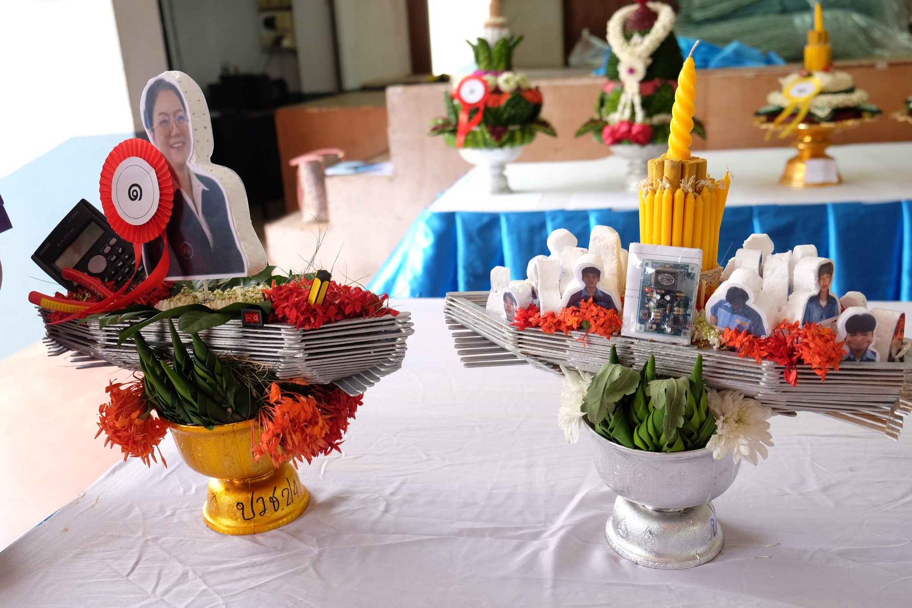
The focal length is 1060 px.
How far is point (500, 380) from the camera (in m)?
1.454
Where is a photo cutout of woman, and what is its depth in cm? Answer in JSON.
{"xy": [193, 195], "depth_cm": 109.9}
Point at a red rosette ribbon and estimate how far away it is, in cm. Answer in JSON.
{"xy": [135, 211], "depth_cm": 110.6}
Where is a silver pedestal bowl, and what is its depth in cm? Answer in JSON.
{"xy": [663, 502], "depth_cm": 102.0}
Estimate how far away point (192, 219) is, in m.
1.106
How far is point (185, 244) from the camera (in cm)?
111.5
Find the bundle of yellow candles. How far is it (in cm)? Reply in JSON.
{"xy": [683, 186], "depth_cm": 102.3}
